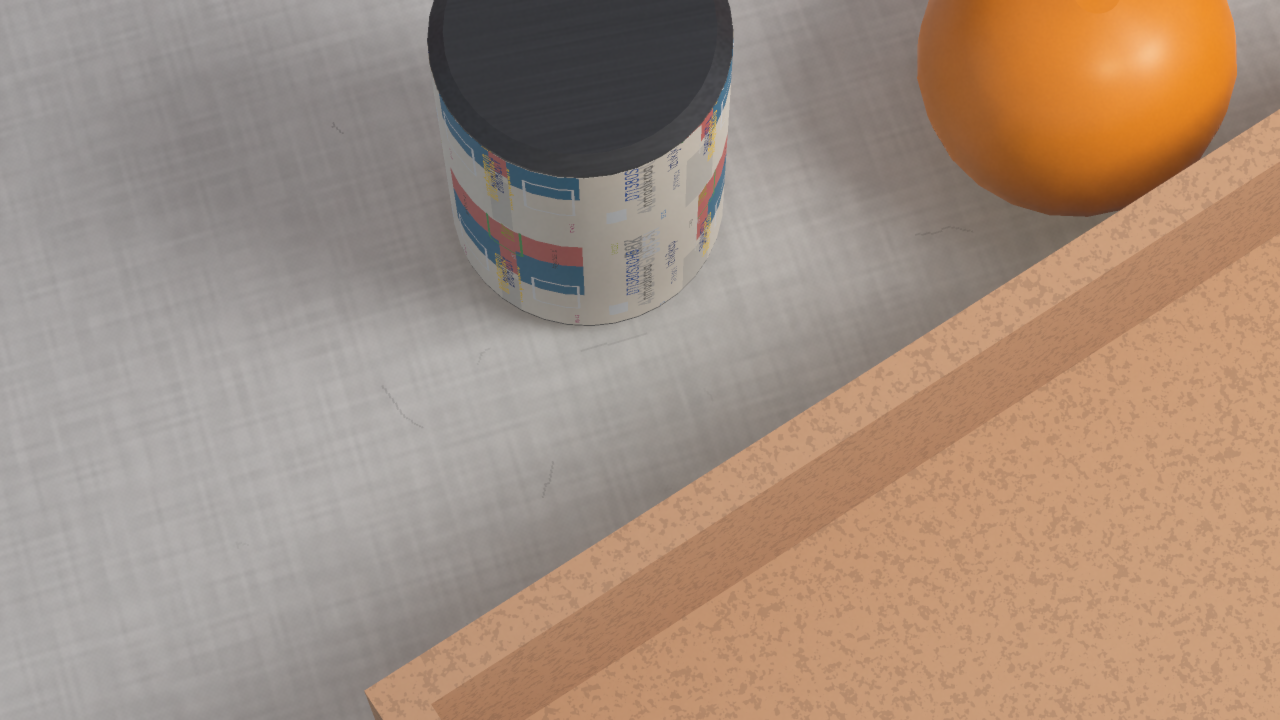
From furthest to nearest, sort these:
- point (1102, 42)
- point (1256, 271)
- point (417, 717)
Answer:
1. point (1256, 271)
2. point (1102, 42)
3. point (417, 717)

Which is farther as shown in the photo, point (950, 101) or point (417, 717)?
point (950, 101)

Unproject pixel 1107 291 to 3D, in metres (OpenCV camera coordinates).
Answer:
(0.118, -0.017, 0.748)

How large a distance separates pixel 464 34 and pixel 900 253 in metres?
0.158

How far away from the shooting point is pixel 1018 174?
769mm

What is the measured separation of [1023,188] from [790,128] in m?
0.080

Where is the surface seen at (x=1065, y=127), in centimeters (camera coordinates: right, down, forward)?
(10.8, -5.9, 75.4)

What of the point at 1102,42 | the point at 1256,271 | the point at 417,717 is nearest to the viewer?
the point at 417,717

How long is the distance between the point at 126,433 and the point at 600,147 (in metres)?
0.172

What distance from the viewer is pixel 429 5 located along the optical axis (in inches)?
32.97

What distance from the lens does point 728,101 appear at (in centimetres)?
73.5

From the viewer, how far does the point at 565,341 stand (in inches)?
31.64

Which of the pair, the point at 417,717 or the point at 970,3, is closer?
the point at 417,717

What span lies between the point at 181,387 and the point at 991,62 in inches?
9.15

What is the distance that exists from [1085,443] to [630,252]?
0.135 m

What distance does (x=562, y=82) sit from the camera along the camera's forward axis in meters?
0.709

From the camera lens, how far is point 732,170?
820 millimetres

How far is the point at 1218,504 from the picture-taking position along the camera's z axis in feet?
2.575

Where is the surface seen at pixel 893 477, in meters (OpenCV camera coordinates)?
(0.067, 0.031, 0.782)

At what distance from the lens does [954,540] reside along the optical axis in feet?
2.564

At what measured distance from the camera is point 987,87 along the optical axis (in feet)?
2.490

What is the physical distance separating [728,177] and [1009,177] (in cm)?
8.6
